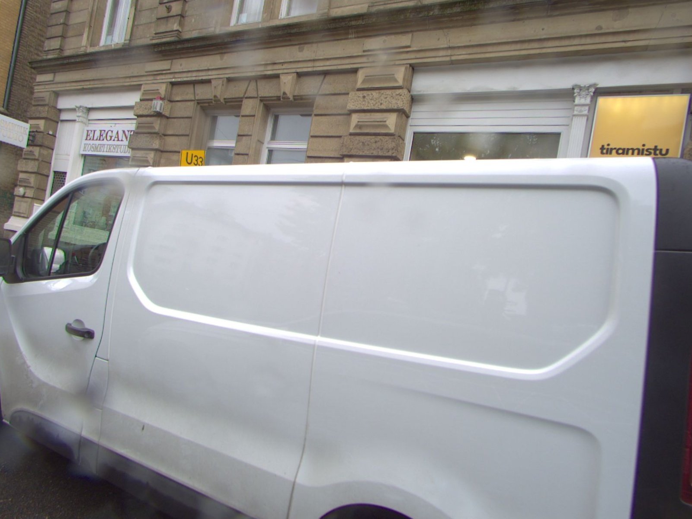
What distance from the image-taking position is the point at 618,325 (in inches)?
48.4

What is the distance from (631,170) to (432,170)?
52cm

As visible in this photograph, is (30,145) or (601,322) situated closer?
(601,322)

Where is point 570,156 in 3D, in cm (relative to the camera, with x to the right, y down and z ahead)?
(63, -28, 123)

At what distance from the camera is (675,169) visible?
47.2 inches

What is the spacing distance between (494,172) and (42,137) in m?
12.9

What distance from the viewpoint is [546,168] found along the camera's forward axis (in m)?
1.20

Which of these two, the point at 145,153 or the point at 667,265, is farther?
the point at 145,153

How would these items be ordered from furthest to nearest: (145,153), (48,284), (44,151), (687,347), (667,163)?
(44,151) > (145,153) > (48,284) > (667,163) > (687,347)

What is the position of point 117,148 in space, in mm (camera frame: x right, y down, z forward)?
(-5247, -2451, 9713)

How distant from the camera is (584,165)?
1.18 meters

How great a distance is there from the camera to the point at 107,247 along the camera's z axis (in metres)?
2.19

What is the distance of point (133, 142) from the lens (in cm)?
911

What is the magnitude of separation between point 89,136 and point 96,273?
9.87 metres

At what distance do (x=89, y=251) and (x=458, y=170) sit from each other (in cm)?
193

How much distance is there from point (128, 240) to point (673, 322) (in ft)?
7.38

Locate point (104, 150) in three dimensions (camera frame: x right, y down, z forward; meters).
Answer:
(-5.71, -2.47, 9.96)

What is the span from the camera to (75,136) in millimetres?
10347

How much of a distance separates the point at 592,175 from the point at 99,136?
11.4 m

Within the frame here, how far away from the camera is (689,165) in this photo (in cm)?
120

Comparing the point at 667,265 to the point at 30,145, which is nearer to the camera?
the point at 667,265

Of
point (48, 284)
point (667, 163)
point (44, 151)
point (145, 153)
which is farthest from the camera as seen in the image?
point (44, 151)

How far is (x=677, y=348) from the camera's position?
1.13 metres
